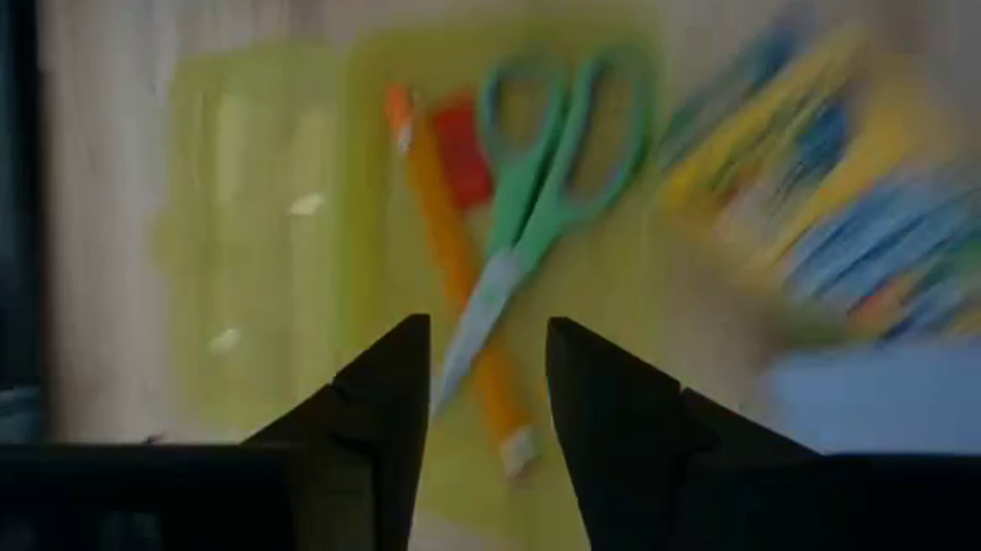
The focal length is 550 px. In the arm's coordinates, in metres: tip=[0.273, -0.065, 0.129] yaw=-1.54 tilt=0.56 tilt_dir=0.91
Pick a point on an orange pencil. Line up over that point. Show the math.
Orange pencil: at (452, 274)
Going straight down, the gripper lands at: (612, 297)
Error right in the picture ~ -0.071 m
Error up in the picture ~ 0.009 m
Picture right, in the arm's axes = (cos(yaw), sin(yaw)) = (cos(-1.54), sin(-1.54)) = (0.031, -1.000)
Picture up, in the arm's axes = (-sin(yaw), cos(yaw)) = (1.000, 0.031)
Move = error right * picture right + error up * picture up = -0.071 * (0.031, -1.000) + 0.009 * (1.000, 0.031) = (0.007, 0.071) m
New position = tip + move = (0.273, -0.065) + (0.007, 0.071) = (0.280, 0.006) m
Length of the move = sqrt(0.007**2 + 0.071**2) = 0.071 m
Lined up to begin with (within 0.02 m)? 0.071 >= 0.02, so no
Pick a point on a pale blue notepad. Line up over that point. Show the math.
Pale blue notepad: at (879, 400)
Going straight down, the gripper lands at: (612, 297)
Error right in the picture ~ 0.087 m
Error up in the picture ~ -0.029 m
Picture right, in the arm's axes = (cos(yaw), sin(yaw)) = (cos(-1.54), sin(-1.54)) = (0.031, -1.000)
Picture up, in the arm's axes = (-sin(yaw), cos(yaw)) = (1.000, 0.031)
Move = error right * picture right + error up * picture up = 0.087 * (0.031, -1.000) + (-0.029) * (1.000, 0.031) = (-0.026, -0.088) m
New position = tip + move = (0.273, -0.065) + (-0.026, -0.088) = (0.247, -0.153) m
Length of the move = sqrt((-0.026)**2 + (-0.088)**2) = 0.092 m
Lined up to begin with (within 0.02 m)? 0.092 >= 0.02, so no
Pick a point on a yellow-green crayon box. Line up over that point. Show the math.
Yellow-green crayon box: at (847, 165)
Going straight down, the gripper lands at: (612, 297)
Error right in the picture ~ 0.078 m
Error up in the picture ~ 0.047 m
Picture right, in the arm's axes = (cos(yaw), sin(yaw)) = (cos(-1.54), sin(-1.54)) = (0.031, -1.000)
Picture up, in the arm's axes = (-sin(yaw), cos(yaw)) = (1.000, 0.031)
Move = error right * picture right + error up * picture up = 0.078 * (0.031, -1.000) + 0.047 * (1.000, 0.031) = (0.049, -0.077) m
New position = tip + move = (0.273, -0.065) + (0.049, -0.077) = (0.322, -0.142) m
Length of the move = sqrt(0.049**2 + (-0.077)**2) = 0.091 m
Lined up to begin with (within 0.02 m)? 0.091 >= 0.02, so no
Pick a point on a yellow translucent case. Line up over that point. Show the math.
Yellow translucent case: at (251, 234)
Going straight down, the gripper lands at: (612, 297)
Error right in the picture ~ -0.205 m
Error up in the picture ~ 0.030 m
Picture right, in the arm's axes = (cos(yaw), sin(yaw)) = (cos(-1.54), sin(-1.54)) = (0.031, -1.000)
Picture up, in the arm's axes = (-sin(yaw), cos(yaw)) = (1.000, 0.031)
Move = error right * picture right + error up * picture up = -0.205 * (0.031, -1.000) + 0.030 * (1.000, 0.031) = (0.024, 0.206) m
New position = tip + move = (0.273, -0.065) + (0.024, 0.206) = (0.297, 0.141) m
Length of the move = sqrt(0.024**2 + 0.206**2) = 0.207 m
Lined up to begin with (within 0.02 m)? 0.207 >= 0.02, so no
